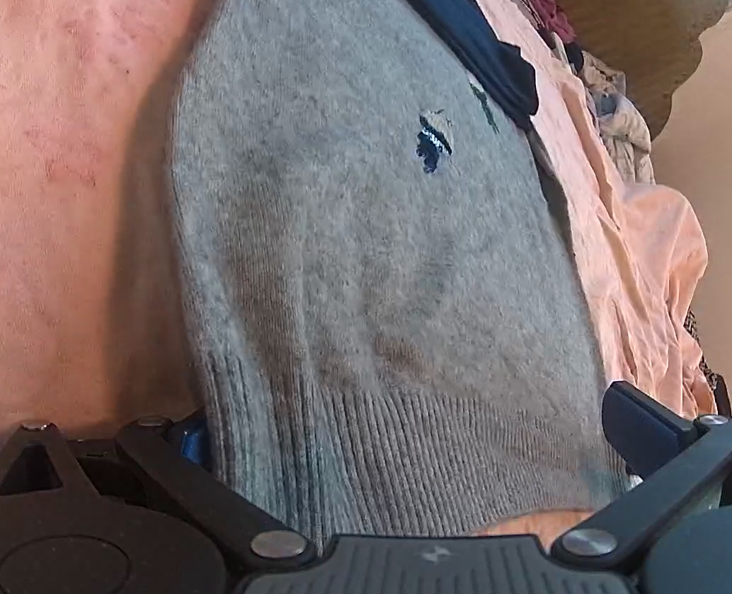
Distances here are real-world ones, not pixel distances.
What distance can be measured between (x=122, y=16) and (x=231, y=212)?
0.258 feet

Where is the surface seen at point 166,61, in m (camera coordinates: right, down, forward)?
(-0.069, -0.077, 0.156)

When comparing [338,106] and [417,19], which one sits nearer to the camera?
[338,106]

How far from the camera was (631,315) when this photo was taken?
0.649m

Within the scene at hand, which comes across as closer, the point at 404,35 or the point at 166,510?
the point at 166,510

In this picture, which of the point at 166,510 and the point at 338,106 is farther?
the point at 338,106

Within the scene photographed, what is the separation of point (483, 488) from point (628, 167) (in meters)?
1.597

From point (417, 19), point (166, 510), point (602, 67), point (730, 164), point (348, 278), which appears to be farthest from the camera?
point (730, 164)

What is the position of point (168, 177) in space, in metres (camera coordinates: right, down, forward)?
(-0.056, -0.032, 0.138)

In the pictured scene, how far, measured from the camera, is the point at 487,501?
0.635ft

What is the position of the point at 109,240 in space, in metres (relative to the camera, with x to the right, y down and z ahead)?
(-0.067, -0.013, 0.126)

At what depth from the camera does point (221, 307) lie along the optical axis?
13.1cm

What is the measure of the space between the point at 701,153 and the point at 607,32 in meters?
0.959

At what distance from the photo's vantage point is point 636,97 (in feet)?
6.637

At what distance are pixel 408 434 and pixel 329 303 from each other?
50 millimetres

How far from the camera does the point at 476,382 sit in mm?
235

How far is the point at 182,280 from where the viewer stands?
0.421 ft

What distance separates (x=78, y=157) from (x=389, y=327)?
0.124 metres

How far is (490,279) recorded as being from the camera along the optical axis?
29.6 cm

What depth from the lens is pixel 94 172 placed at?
0.126 m

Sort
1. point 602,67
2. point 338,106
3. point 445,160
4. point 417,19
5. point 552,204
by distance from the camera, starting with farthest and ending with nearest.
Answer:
point 602,67 → point 552,204 → point 417,19 → point 445,160 → point 338,106

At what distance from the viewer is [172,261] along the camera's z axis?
5.48 inches

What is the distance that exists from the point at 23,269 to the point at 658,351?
2.442 feet
